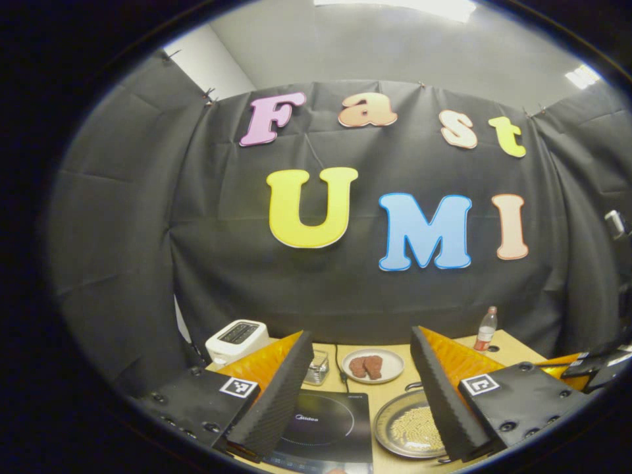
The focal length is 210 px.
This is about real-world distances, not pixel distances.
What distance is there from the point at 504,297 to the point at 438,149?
822 mm

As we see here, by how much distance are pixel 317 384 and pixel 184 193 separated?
1.04 meters

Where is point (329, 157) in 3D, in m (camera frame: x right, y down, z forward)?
(0.043, -0.365, 0.799)

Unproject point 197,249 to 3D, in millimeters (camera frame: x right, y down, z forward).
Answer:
(-551, 62, 856)

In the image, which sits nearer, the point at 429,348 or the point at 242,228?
the point at 429,348

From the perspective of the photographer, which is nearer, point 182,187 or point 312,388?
point 312,388

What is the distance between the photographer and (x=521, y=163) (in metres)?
0.59

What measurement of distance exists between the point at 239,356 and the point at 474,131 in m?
1.33

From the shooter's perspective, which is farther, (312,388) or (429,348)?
(312,388)

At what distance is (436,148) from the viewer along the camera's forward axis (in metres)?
0.70

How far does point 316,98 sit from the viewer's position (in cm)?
80.4

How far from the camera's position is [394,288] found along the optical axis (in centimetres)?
73.4

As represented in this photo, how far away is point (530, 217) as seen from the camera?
593 mm

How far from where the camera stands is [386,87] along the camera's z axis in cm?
72.6

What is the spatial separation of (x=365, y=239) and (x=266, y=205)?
1.376ft

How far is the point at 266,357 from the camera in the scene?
10.8cm

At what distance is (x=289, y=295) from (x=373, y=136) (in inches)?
31.77

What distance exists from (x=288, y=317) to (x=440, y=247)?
2.288 ft

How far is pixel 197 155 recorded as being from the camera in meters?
0.86

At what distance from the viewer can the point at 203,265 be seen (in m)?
0.86

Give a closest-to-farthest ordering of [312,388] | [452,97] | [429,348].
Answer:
[429,348] → [312,388] → [452,97]

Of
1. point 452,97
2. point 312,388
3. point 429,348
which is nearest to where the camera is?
point 429,348

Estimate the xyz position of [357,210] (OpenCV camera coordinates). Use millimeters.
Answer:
(151, -114, 767)
